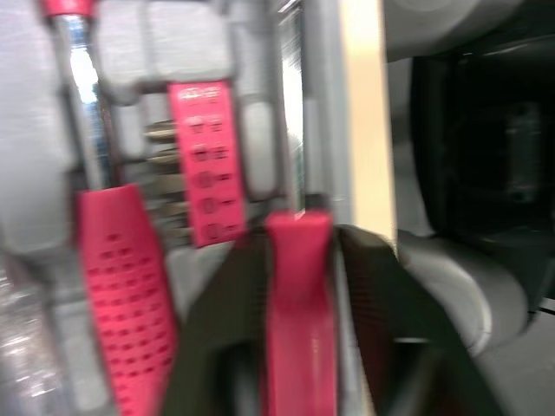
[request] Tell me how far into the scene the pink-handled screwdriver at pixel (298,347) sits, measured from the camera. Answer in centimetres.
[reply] 9.7 centimetres
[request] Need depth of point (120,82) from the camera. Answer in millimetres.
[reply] 92 millimetres
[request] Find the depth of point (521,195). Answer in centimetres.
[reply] 19.9 centimetres
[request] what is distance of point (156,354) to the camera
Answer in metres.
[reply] 0.107 metres
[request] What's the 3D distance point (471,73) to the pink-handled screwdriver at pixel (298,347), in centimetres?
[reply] 22.2 centimetres
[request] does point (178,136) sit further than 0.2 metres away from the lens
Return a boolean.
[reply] false
